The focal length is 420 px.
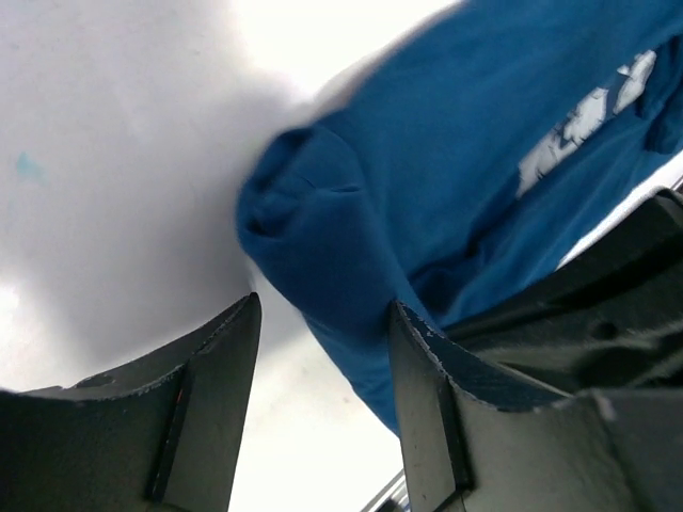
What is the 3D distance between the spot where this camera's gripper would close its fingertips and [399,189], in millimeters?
57

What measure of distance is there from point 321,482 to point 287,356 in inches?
5.41

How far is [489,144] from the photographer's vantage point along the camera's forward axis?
189 mm

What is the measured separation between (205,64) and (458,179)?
0.119 m

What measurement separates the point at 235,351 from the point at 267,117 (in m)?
0.069

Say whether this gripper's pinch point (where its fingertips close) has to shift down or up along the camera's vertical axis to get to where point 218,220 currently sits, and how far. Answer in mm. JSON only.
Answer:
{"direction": "up", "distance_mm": 30}

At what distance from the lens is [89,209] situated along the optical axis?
10.6cm

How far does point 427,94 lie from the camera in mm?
150

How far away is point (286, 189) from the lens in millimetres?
128

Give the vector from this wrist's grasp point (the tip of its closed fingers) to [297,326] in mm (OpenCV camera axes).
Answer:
(-13, 12, 31)

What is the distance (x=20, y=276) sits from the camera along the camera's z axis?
0.342 ft

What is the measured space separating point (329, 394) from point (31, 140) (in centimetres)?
17.7

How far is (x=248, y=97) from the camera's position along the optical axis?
4.62 inches

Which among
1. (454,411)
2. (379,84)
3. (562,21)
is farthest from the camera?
(562,21)

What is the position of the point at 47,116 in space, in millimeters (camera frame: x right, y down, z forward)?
(-65, -32, 92)

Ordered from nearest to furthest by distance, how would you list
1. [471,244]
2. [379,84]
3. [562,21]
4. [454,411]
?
[454,411] → [379,84] → [562,21] → [471,244]

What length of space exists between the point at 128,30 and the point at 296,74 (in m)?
0.046

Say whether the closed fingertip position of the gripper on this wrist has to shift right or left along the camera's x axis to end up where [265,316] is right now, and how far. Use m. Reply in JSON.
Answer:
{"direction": "left", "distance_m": 0.024}

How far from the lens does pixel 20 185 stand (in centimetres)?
9.5

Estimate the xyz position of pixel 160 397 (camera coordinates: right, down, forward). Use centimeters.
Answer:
(-3.0, 2.3, 7.0)

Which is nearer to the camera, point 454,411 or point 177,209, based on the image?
point 454,411

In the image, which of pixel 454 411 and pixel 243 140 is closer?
pixel 454 411

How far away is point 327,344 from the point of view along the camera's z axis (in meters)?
0.169

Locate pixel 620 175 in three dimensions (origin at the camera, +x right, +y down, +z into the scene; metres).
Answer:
(0.206, -0.061, 0.303)

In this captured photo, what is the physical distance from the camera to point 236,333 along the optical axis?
116 mm

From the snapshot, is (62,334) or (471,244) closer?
(62,334)

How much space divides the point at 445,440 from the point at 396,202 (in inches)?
4.47
